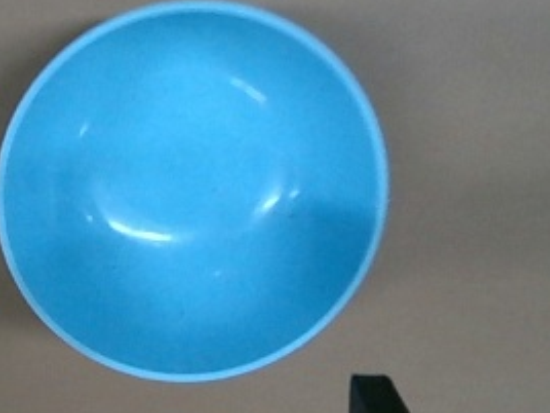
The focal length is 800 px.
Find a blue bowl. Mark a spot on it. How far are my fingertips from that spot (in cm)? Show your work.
Where the fingertips would meet: pixel (118, 394), depth ≈ 16.4 cm
Blue bowl: pixel (191, 188), depth ≈ 31.6 cm
Ahead = object depth − fingertip depth = 31.6 − 16.4 = 15.2 cm
Right of the fingertips ≈ 2.0 cm
Down from the fingertips ≈ -2.5 cm
Total distance = √(ahead² + right² + down²) = √(15.2² + 2.0² + (-2.5)²) = 15.5 cm
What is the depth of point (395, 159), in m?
0.333
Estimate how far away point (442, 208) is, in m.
0.338
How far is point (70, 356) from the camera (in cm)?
33.4
